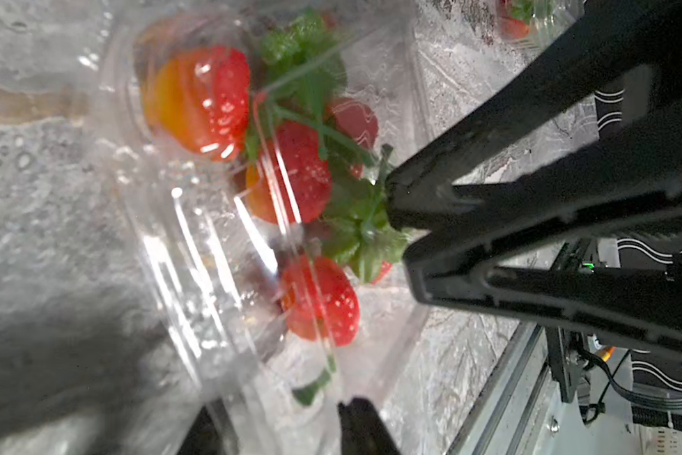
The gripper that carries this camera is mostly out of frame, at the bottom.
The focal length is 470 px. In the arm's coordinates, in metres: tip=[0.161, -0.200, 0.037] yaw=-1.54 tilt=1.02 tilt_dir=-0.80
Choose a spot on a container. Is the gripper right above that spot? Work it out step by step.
Container: pixel (182, 238)
Going straight down, the gripper lands at: (197, 402)
Gap right in the image ≈ -0.008 m
Gap up in the image ≈ 0.037 m
Image right, in the arm's axes = (cos(yaw), sin(yaw)) = (cos(-1.54), sin(-1.54)) = (0.031, -1.000)
Image up, in the arm's axes = (-sin(yaw), cos(yaw)) = (1.000, 0.031)
Move = gap right · image right + gap up · image up = -0.008 · (0.031, -1.000) + 0.037 · (1.000, 0.031) = (0.037, 0.009) m
New position = tip + move = (0.161, -0.200) + (0.037, 0.009) = (0.198, -0.191) m
Length of the move = √(0.037² + 0.009²) = 0.038 m
Lined up (within 0.02 m)? 0.038 ≥ 0.02, so no
